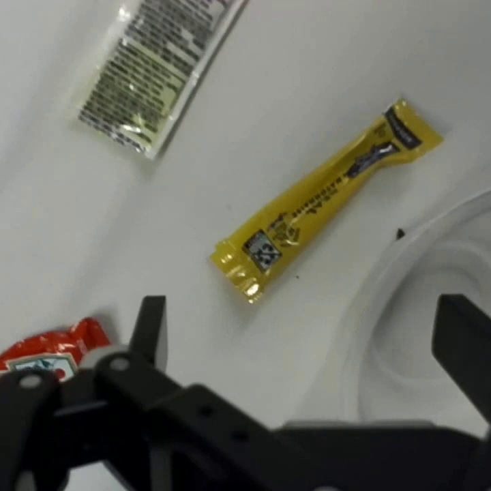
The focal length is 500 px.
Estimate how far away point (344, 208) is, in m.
0.225
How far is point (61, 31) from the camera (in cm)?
18.0
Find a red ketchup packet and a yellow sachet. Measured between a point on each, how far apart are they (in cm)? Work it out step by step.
Red ketchup packet: pixel (53, 350), depth ≈ 21.2 cm
Yellow sachet: pixel (256, 253), depth ≈ 22.0 cm
Difference across the image ≈ 9.6 cm
Depth difference = 22.0 − 21.2 = 0.8 cm
Straight-line distance = √(difference across the image² + depth difference²) = √(9.6² + 0.8²) = 9.6 cm
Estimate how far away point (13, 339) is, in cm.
21.2
